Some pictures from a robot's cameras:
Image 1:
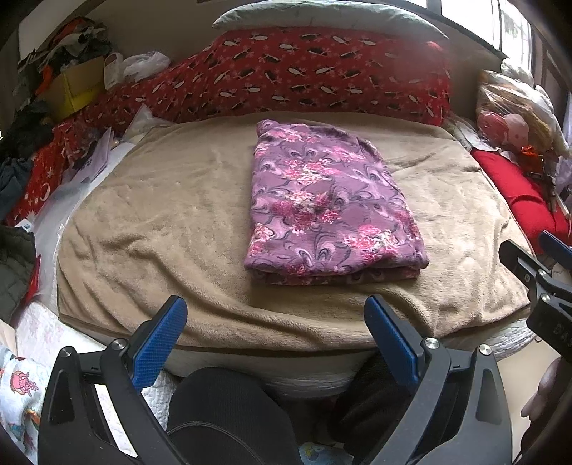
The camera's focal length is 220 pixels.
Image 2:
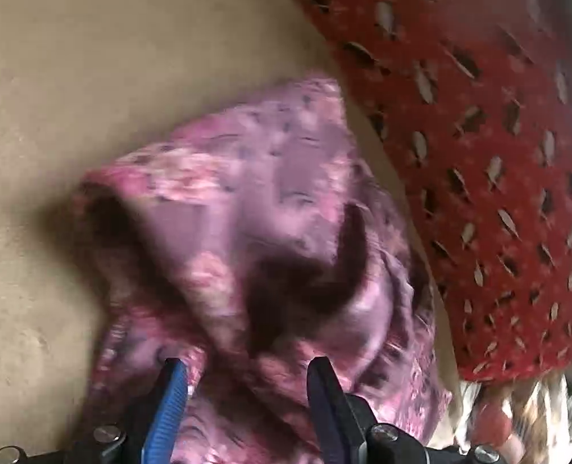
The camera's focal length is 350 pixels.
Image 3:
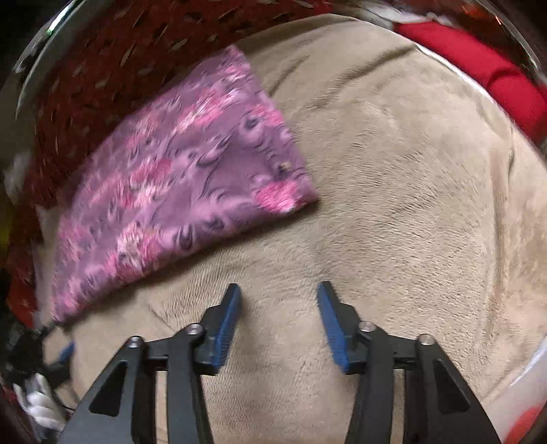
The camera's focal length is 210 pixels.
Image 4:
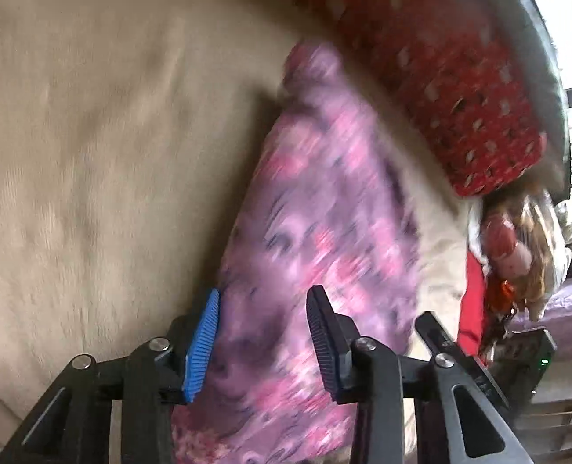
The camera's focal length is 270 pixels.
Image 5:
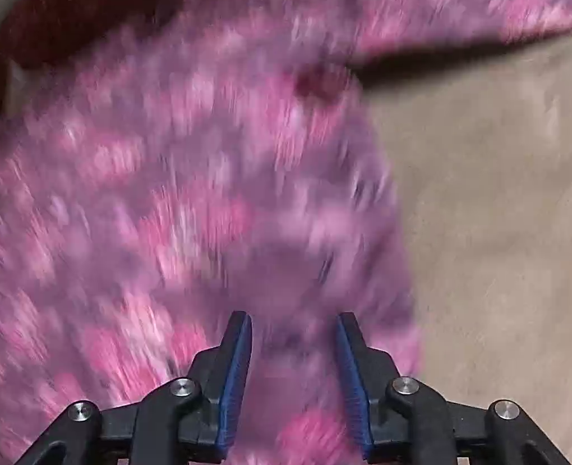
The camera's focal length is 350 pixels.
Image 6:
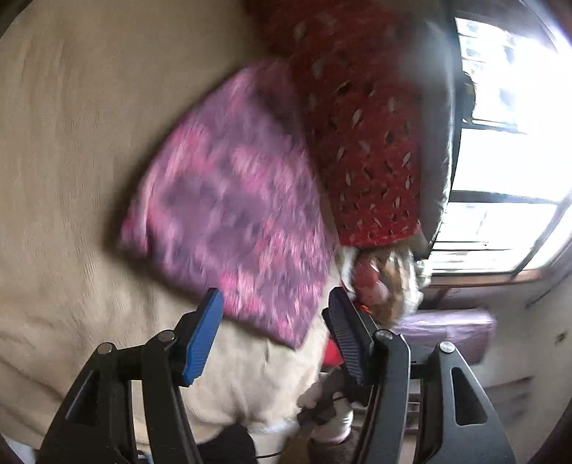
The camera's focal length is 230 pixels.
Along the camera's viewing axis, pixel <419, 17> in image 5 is 7.4 in out.
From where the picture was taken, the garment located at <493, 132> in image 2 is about 14.8 in away.
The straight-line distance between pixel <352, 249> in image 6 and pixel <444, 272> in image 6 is 46.8 in.
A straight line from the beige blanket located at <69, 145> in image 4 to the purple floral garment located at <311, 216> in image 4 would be 6.6 in long.
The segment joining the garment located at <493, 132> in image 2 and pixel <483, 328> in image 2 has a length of 14.8 in.
